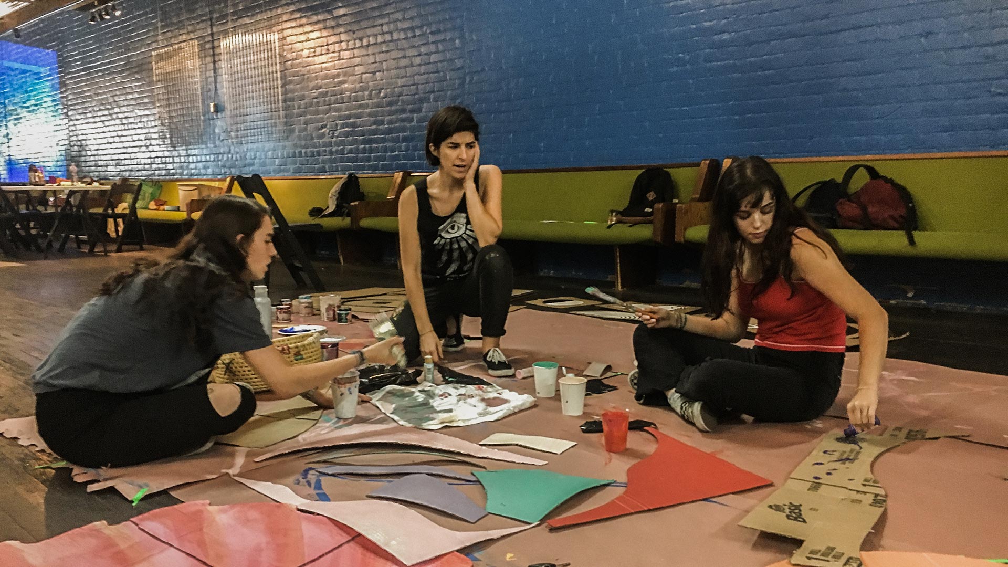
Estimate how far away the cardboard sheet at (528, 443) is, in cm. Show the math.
Opposite edges: (485, 438), (570, 448)
True span ~ 24.1 cm
Apparent span = sqrt((570 - 485)**2 + (448 - 438)**2) = 86 px
Focal length ~ 730 px
Distance = focal length * true span / apparent span = 730 * 24.1 / 86 = 204.6 cm
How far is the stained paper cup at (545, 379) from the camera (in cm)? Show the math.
Opposite edges: (545, 361), (545, 397)
True span ~ 12.5 cm
Apparent span = 397 - 361 = 36 px
Distance = focal length * true span / apparent span = 730 * 12.5 / 36 = 253.5 cm
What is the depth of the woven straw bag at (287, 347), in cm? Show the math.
Opposite edges: (208, 381), (320, 346)
True span ~ 39.9 cm
Apparent span = sqrt((320 - 208)**2 + (381 - 346)**2) = 117 px
Distance = focal length * true span / apparent span = 730 * 39.9 / 117 = 248.9 cm
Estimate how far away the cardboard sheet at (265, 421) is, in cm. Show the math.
Opposite edges: (216, 441), (318, 406)
True span ~ 33.3 cm
Apparent span = sqrt((318 - 216)**2 + (441 - 406)**2) = 108 px
Distance = focal length * true span / apparent span = 730 * 33.3 / 108 = 225.1 cm
